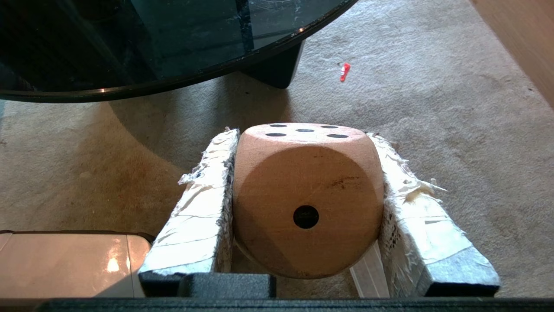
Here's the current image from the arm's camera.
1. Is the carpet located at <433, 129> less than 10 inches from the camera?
nope
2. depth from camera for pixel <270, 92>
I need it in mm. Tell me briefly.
In this image, the depth of pixel <270, 92> is roughly 841 millimeters.
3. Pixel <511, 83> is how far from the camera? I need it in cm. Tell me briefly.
The range from the camera to pixel <511, 83> is 84.3 centimeters.
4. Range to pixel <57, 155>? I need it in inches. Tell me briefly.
The distance between the lens and pixel <57, 155> is 30.6 inches.
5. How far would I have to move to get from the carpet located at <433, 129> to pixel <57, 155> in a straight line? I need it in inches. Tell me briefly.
The real-world distance between the carpet located at <433, 129> and pixel <57, 155> is approximately 41.8 inches.
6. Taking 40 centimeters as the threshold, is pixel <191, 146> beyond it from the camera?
yep
